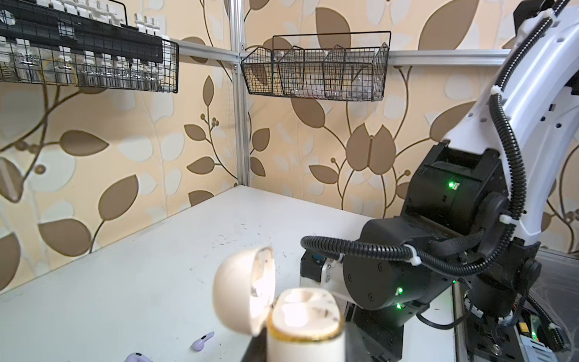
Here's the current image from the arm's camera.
### How long would a straight line from the white charging case at (304, 346) to the spot at pixel (139, 152) be? Spell it out.
seventy-two centimetres

### How long would a straight line from the spot at pixel (91, 189) to the spot at pixel (488, 215) be? Spell it out.
seventy-two centimetres

### How long would a straight line from the spot at pixel (183, 179) to the spot at pixel (57, 97) be? Spell it out.
thirty-three centimetres

### How long would a straight line from the spot at pixel (155, 149) to the spot at pixel (404, 85) be? Spell it out.
sixty-eight centimetres

